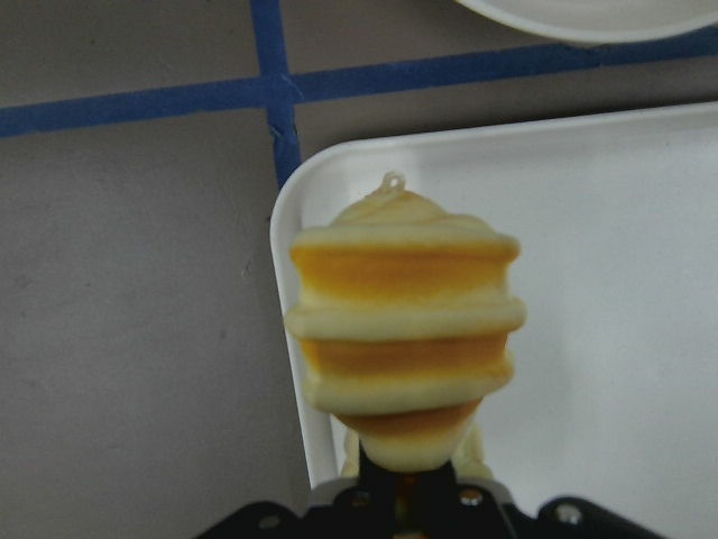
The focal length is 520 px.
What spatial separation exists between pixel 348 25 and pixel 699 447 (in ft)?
0.763

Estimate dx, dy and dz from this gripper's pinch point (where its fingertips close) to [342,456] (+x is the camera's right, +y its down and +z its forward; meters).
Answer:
(-0.020, 0.024, 0.068)

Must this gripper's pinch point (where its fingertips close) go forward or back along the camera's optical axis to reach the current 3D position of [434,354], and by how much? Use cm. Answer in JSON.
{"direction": "back", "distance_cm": 3.5}

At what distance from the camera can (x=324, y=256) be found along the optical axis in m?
0.127

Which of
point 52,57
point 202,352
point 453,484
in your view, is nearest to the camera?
point 453,484

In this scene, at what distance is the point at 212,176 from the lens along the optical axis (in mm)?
196

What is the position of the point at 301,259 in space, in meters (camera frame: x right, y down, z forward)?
(-0.015, -0.002, 0.130)

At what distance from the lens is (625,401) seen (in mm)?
225

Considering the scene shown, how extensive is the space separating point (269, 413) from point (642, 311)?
16.1 cm

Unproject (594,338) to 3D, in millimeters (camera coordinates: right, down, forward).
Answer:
(96, 29, 216)

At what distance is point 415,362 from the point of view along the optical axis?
12.5cm

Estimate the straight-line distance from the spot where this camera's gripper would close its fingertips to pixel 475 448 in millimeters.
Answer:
58

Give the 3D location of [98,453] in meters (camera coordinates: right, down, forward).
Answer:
(-0.117, 0.081, 0.231)

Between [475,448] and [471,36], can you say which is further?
[475,448]

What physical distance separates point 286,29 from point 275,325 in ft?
0.365

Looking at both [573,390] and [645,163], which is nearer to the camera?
[645,163]

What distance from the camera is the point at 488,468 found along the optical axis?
0.216 metres

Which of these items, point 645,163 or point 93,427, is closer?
point 645,163

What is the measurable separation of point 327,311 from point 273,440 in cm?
12.6

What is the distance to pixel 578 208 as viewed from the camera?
20.0 cm

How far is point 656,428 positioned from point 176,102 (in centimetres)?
23.9

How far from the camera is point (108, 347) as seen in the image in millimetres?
216

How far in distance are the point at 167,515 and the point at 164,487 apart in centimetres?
1.6

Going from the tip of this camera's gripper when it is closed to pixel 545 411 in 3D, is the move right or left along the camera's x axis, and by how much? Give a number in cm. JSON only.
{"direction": "right", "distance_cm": 6.8}

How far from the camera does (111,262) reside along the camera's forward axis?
20.5cm

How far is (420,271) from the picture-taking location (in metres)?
0.124

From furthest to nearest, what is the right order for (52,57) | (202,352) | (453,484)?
(202,352) → (52,57) → (453,484)
